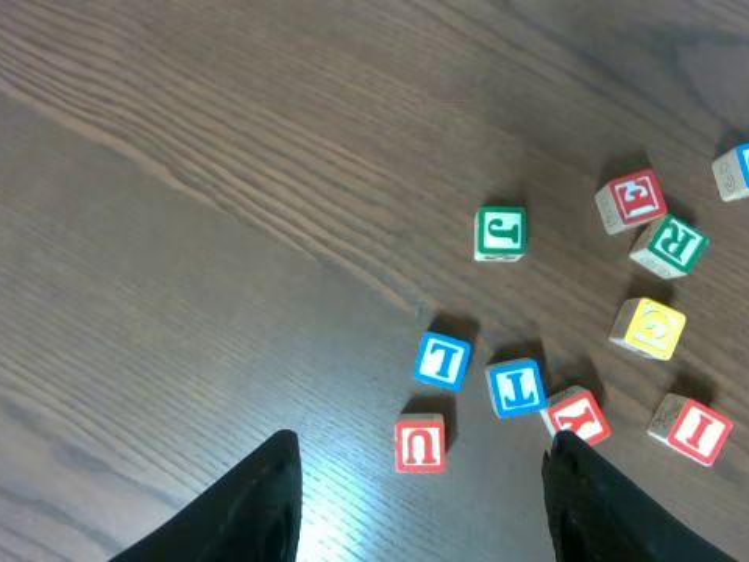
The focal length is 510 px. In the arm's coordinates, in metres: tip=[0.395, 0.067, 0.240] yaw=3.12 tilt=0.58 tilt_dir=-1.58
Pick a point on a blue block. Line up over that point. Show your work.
Blue block: pixel (443, 352)
Spot straight below the gripper: (421, 379)
Offset right in the image ≈ 0.015 m
Offset up in the image ≈ 0.016 m
Image right, in the arm's axes = (cos(yaw), sin(yaw)) = (cos(3.12), sin(3.12)) = (-1.000, 0.022)
Image up, in the arm's axes = (-sin(yaw), cos(yaw)) = (-0.022, -1.000)
Move = offset right * image right + offset up * image up = 0.015 * (-1.000, 0.022) + 0.016 * (-0.022, -1.000) = (-0.015, -0.016) m
Target = tip + move = (0.395, 0.067) + (-0.015, -0.016) = (0.380, 0.051) m
Length of the move = sqrt((-0.015)^2 + (-0.016)^2) = 0.022 m
Already lined up (within 0.02 m)? 0.022 >= 0.02, so no
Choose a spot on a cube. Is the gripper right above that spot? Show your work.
Cube: pixel (690, 428)
Spot straight below the gripper: (421, 379)
Offset right in the image ≈ 0.163 m
Offset up in the image ≈ -0.028 m
Image right, in the arm's axes = (cos(yaw), sin(yaw)) = (cos(3.12), sin(3.12)) = (-1.000, 0.022)
Image up, in the arm's axes = (-sin(yaw), cos(yaw)) = (-0.022, -1.000)
Move = offset right * image right + offset up * image up = 0.163 * (-1.000, 0.022) + (-0.028) * (-0.022, -1.000) = (-0.162, 0.032) m
Target = tip + move = (0.395, 0.067) + (-0.162, 0.032) = (0.233, 0.099) m
Length of the move = sqrt((-0.162)^2 + 0.032^2) = 0.165 m
Lined up (within 0.02 m)? 0.165 >= 0.02, so no
